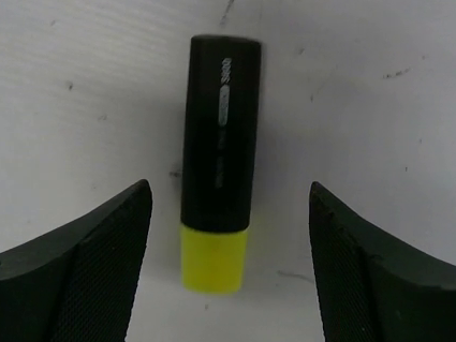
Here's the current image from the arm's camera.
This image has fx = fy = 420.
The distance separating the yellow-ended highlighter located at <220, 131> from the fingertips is 21 millimeters.
